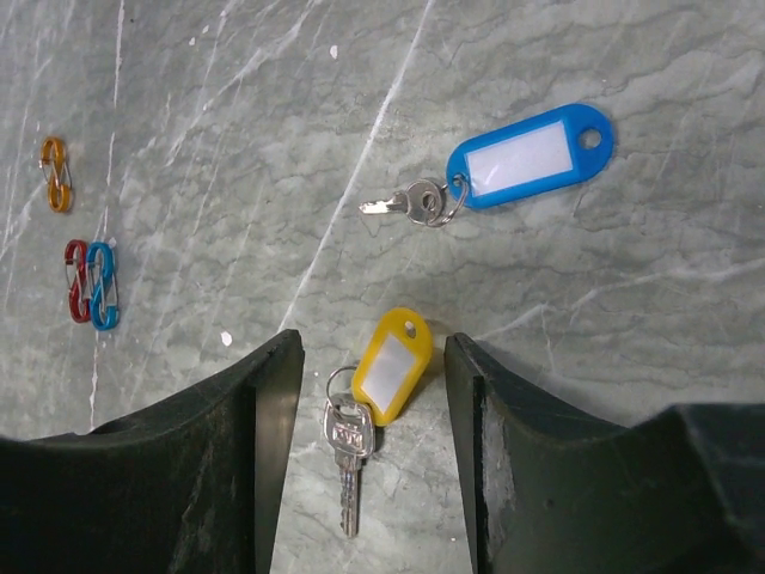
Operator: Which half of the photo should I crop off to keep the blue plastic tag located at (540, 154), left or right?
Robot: left
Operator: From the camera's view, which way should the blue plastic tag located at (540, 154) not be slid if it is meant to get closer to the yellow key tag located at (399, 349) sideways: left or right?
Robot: right
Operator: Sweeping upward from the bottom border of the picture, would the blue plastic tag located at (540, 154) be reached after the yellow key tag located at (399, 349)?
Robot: yes
